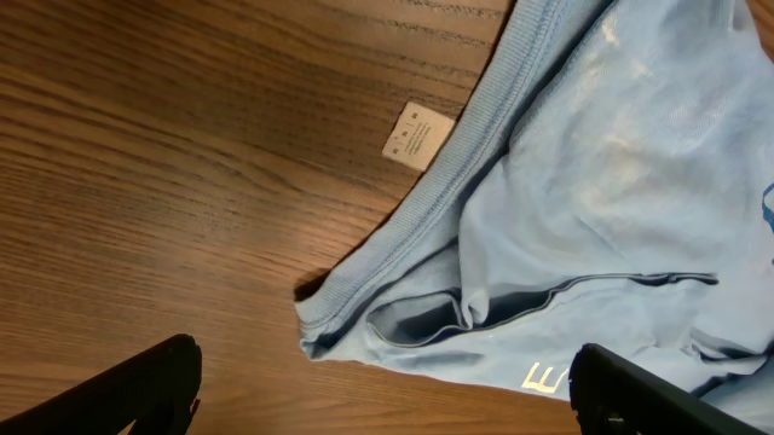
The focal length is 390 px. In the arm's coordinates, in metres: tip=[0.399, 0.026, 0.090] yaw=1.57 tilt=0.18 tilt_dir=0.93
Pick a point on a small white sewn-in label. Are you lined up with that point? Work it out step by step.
Small white sewn-in label: pixel (423, 127)
Where the gripper would land: (354, 178)
Offset right in the image ≈ 0.030 m
Offset up in the image ≈ 0.022 m
Image right, in the arm's axes = (cos(yaw), sin(yaw)) = (cos(1.57), sin(1.57)) = (0.001, 1.000)
Image up, in the arm's axes = (-sin(yaw), cos(yaw)) = (-1.000, 0.001)
Move = offset right * image right + offset up * image up = 0.030 * (0.001, 1.000) + 0.022 * (-1.000, 0.001) = (-0.022, 0.030) m
Goal = tip + move = (0.399, 0.026) + (-0.022, 0.030) = (0.377, 0.056) m
Distance to move = sqrt((-0.022)^2 + 0.030^2) = 0.037 m
Lined up (within 0.02 m)? 0.037 >= 0.02, so no
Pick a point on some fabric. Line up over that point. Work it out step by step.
Fabric: pixel (576, 235)
Where the gripper would land: (354, 178)
Offset right in the image ≈ 0.110 m
Offset up in the image ≈ -0.034 m
Image right, in the arm's axes = (cos(yaw), sin(yaw)) = (cos(1.57), sin(1.57)) = (0.001, 1.000)
Image up, in the arm's axes = (-sin(yaw), cos(yaw)) = (-1.000, 0.001)
Move = offset right * image right + offset up * image up = 0.110 * (0.001, 1.000) + (-0.034) * (-1.000, 0.001) = (0.034, 0.110) m
Goal = tip + move = (0.399, 0.026) + (0.034, 0.110) = (0.433, 0.136) m
Distance to move = sqrt(0.034^2 + 0.110^2) = 0.115 m
Lined up already (within 0.02 m)? 0.115 >= 0.02, so no
